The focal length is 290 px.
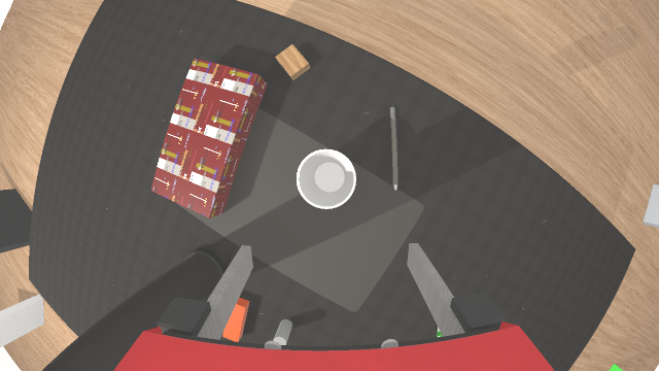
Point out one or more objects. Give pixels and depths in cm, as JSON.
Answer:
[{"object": "box", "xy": [207, 136], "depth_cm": 39.7}, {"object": "block", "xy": [292, 62], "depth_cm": 41.7}, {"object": "pen", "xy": [393, 147], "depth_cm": 43.1}, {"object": "cup", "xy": [325, 178], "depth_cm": 44.3}, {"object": "cylinder", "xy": [283, 332], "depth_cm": 42.2}]

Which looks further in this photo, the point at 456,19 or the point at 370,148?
the point at 456,19

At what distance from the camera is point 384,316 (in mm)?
456

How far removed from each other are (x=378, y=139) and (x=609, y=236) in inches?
23.38

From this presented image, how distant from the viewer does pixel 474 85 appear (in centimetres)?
120.4

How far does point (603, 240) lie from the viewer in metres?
0.423

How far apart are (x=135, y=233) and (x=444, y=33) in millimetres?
1466

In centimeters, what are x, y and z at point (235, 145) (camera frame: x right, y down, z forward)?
(-14.2, -6.0, 41.0)

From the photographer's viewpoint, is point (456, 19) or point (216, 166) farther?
point (456, 19)

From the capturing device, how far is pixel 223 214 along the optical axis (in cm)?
45.9

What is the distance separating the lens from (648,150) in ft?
3.717

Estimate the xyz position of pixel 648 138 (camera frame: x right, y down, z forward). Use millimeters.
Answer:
(2355, -346, 1127)

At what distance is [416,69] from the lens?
3.989 ft

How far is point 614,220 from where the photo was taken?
3.894 feet

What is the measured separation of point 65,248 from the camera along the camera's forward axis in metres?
0.492

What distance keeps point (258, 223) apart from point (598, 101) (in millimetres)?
2002

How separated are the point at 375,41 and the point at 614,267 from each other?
127.3cm

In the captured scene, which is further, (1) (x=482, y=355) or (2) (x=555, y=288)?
(2) (x=555, y=288)
